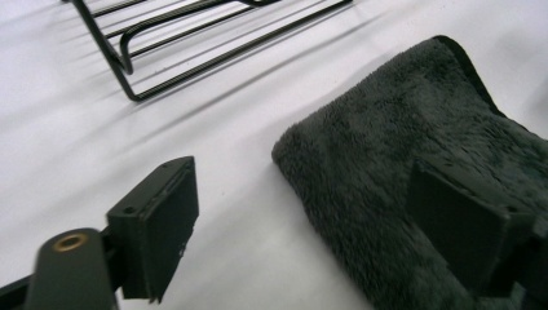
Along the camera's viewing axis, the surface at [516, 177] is 0.152 m out.
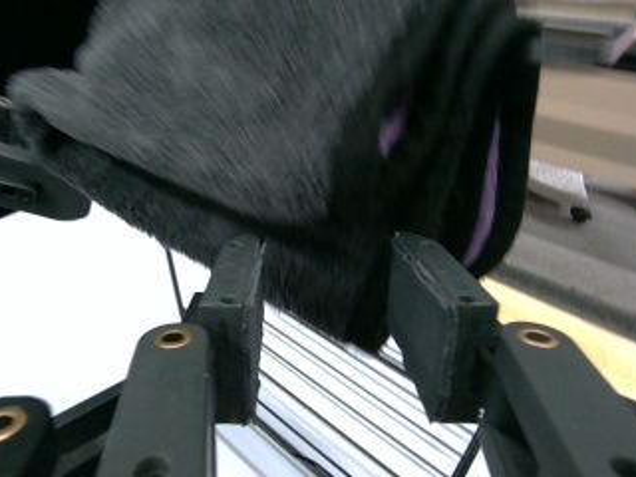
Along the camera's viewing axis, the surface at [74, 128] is 0.154 m out.
